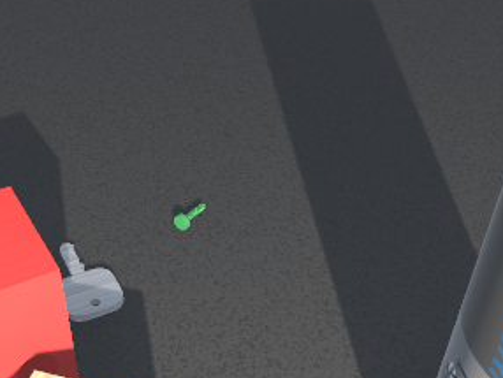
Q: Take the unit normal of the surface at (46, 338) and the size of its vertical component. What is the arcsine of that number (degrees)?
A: 0
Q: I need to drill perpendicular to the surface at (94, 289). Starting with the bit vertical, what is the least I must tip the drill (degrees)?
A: 0
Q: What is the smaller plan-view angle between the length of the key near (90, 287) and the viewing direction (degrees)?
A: 31
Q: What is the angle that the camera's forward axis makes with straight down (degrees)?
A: 55
